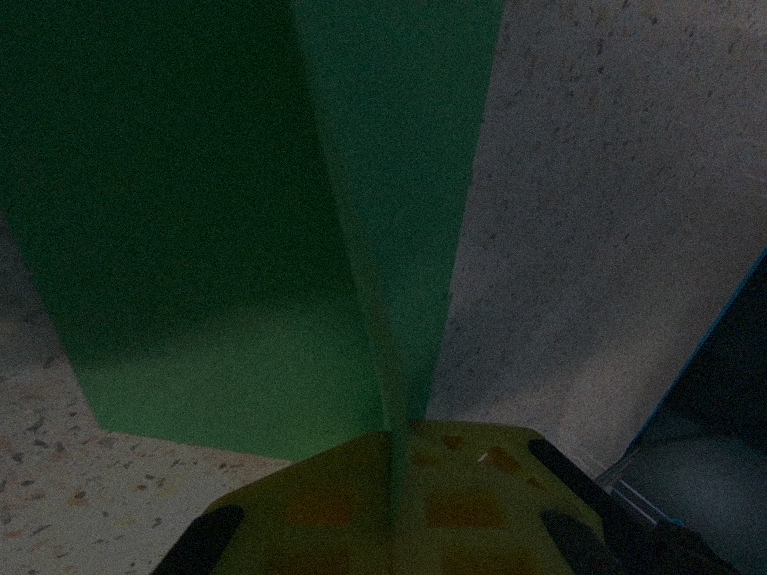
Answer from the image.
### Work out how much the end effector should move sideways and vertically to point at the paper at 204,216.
33 mm to the left and 47 mm up

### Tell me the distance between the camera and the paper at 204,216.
81 mm

